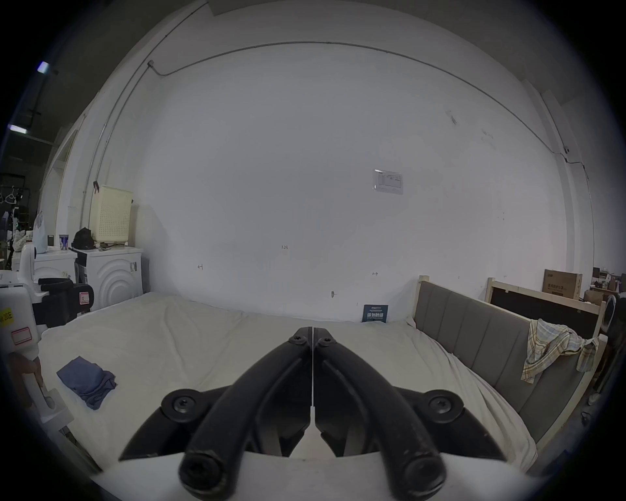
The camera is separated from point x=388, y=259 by 118.4 centimeters.
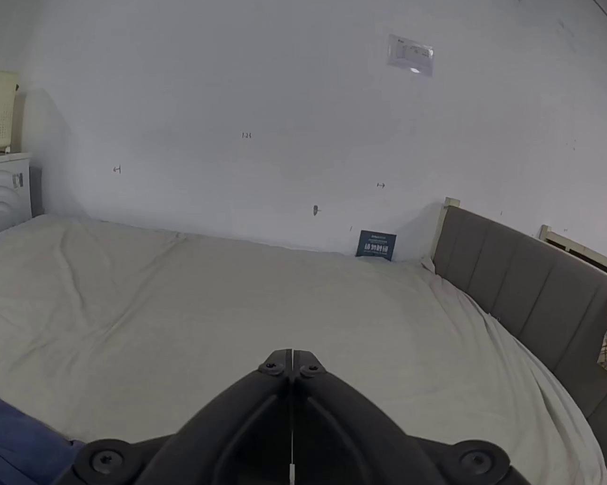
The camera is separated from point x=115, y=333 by 44.4 centimeters.
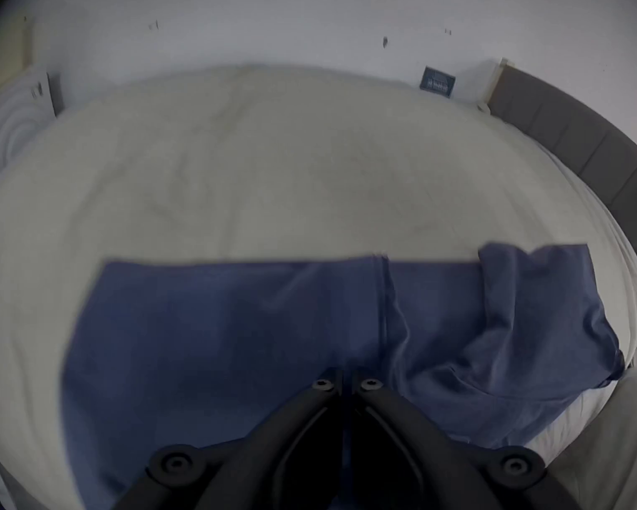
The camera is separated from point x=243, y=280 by 14.0 centimeters.
